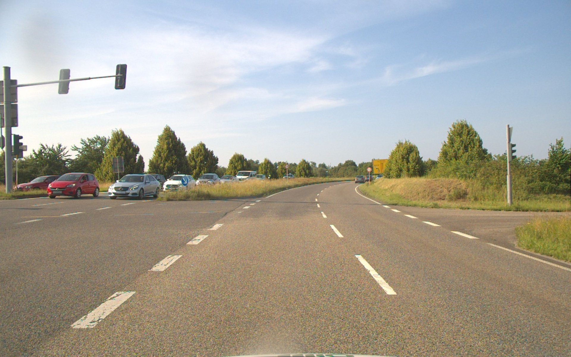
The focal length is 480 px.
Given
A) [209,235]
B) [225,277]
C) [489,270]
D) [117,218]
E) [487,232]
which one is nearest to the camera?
[225,277]

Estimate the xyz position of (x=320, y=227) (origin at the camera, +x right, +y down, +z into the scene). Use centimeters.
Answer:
(92, 149, 1445)

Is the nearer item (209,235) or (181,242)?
(181,242)

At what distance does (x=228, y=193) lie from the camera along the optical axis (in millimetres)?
30033

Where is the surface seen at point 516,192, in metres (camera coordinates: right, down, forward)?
(13.41, 0.96, 28.47)

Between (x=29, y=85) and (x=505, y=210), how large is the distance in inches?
1068

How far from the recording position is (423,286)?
6.81 metres

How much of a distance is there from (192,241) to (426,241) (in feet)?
18.3

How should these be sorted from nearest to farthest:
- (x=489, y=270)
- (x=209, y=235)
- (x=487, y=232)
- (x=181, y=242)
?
(x=489, y=270), (x=181, y=242), (x=209, y=235), (x=487, y=232)

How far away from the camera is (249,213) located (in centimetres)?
1951

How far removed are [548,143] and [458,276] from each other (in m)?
26.2

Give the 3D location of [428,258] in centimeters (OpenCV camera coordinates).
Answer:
(265, 152, 923)

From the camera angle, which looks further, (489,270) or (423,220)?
(423,220)

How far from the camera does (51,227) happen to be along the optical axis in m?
13.7

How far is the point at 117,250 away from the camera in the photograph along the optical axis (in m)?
9.64

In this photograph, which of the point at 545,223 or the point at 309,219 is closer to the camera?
the point at 545,223

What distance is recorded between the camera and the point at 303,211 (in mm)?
21389

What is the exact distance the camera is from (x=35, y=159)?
73534 millimetres

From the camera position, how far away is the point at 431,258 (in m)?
9.22

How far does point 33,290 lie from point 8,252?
359cm

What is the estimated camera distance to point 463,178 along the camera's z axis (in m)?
31.6

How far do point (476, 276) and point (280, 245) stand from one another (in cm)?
435

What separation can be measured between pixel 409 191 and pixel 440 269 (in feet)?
85.0
